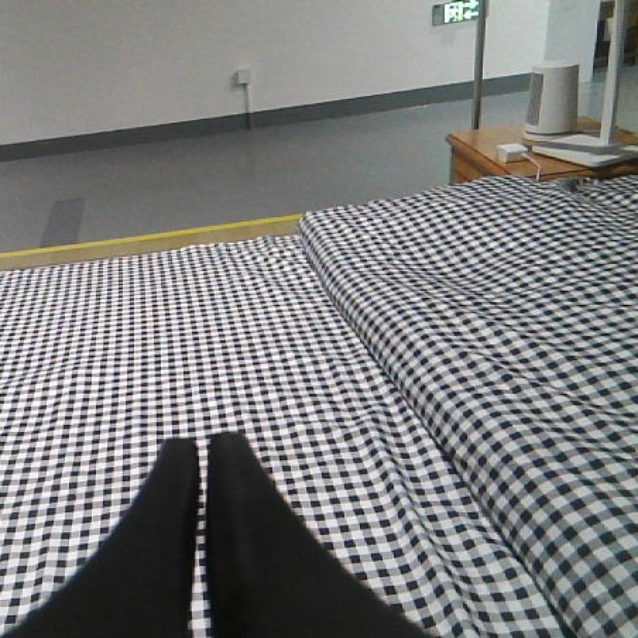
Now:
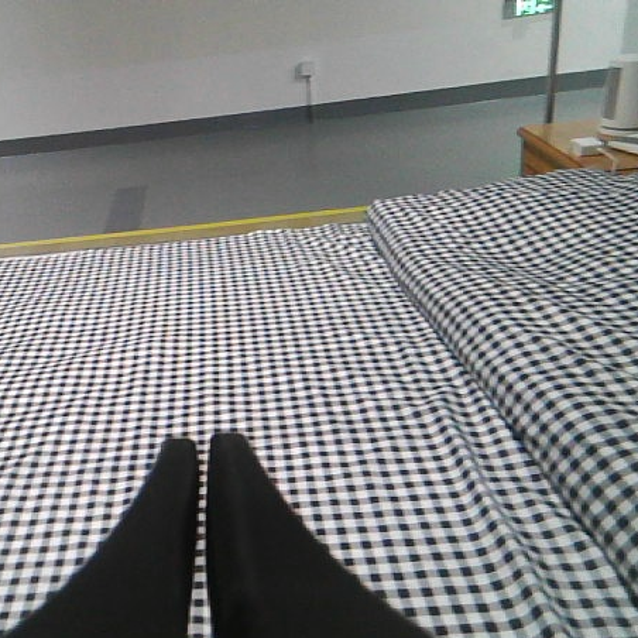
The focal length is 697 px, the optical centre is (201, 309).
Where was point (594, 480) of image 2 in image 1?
[524, 503]
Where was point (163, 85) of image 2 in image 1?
[99, 94]
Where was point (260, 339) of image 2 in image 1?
[190, 361]
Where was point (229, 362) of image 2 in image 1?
[158, 387]
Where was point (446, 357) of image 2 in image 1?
[376, 374]
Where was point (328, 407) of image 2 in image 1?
[258, 432]
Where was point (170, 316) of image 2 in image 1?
[98, 340]
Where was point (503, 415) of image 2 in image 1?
[432, 435]
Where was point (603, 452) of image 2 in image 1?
[531, 474]
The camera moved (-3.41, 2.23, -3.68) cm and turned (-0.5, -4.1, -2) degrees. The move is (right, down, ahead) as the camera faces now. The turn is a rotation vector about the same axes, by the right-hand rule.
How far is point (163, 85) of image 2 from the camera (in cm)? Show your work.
In image 1: (99, 94)
Lens distortion: small
With the camera's turn undone = (99, 94) rotated by (0.5, 4.1, 2) degrees = (157, 86)
Parallax in x = 157 - 163 = -6 px, too small to triangulate
Depth ~ 458.7 cm
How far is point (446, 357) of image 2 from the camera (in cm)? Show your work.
In image 1: (376, 374)
Lens distortion: small
With the camera's turn undone = (376, 374) rotated by (0.5, 4.1, 2) degrees = (428, 376)
Parallax in y = 376 - 357 = 19 px
Pixels from centre = 376 - 309 = 67 px
Depth = (focal length * move down - pixels from centre * move ahead) / parallax = (697 * 2.23 - 67 * (-3.68)) / 19 = (1554.31 - (-246.56)) / 19 = 1800.87 / 19 = 94.8 cm
